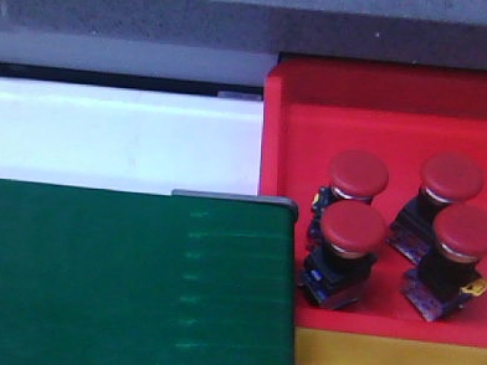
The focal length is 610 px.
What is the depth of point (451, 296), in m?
0.38
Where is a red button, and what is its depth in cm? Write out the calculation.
Pixel: (358, 173)
Opposite edges: (329, 174), (386, 174)
Span in the image = 386 - 329 = 57 px
Physical span ≈ 3.5 cm
Distance = focal length · physical span / span in the image = 610 · 3.5 / 57 = 37.5 cm
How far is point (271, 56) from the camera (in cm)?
50.7
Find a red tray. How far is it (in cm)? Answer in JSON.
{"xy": [401, 113], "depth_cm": 52.0}
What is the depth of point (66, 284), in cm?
34.3
